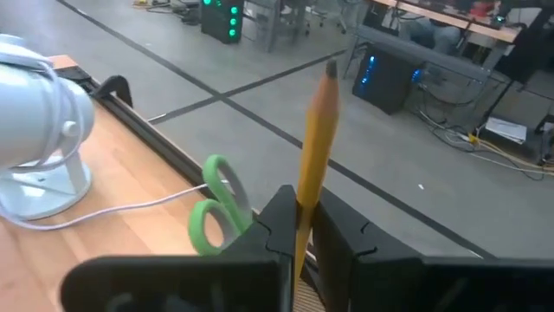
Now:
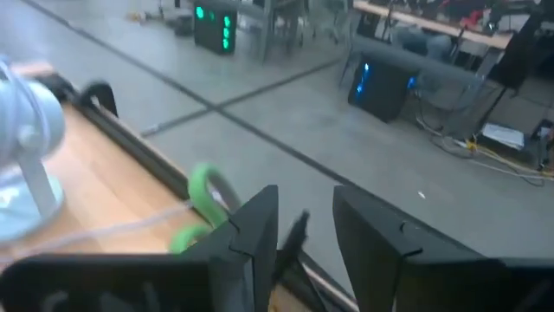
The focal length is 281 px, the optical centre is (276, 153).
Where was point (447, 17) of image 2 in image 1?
[455, 9]
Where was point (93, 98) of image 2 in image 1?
[112, 92]
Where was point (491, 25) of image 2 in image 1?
[499, 18]
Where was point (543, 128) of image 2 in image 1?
[546, 123]
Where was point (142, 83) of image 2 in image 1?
[149, 71]
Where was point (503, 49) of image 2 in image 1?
[510, 43]
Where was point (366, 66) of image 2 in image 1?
[372, 57]
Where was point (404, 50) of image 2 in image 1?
[411, 42]
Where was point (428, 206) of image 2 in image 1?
[426, 197]
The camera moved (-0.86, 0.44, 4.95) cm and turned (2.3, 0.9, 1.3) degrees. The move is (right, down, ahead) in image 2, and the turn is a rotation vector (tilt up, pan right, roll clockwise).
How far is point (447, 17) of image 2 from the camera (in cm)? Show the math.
Match in image 1: (455, 9)
Lens distortion: small
Corrected for the turn = (455, 9) rotated by (-2.3, -0.9, -1.3) degrees = (442, 20)
Parallax in x = 442 − 447 = -5 px, too small to triangulate
Estimated depth ≈ 238.3 cm
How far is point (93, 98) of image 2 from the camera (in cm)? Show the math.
Match in image 1: (112, 92)
Lens distortion: small
Corrected for the turn = (112, 92) rotated by (-2.3, -0.9, -1.3) degrees = (106, 107)
Parallax in x = 106 − 93 = 13 px
Pixels from centre = 106 − 276 = -170 px
Depth = (focal length × move right − pixels from centre × move ahead) ÷ parallax = (281 × (-0.86) − (-170) × 4.95) ÷ 13 = (-241.66 − (-841.5)) ÷ 13 = 599.84 ÷ 13 = 46.1 cm
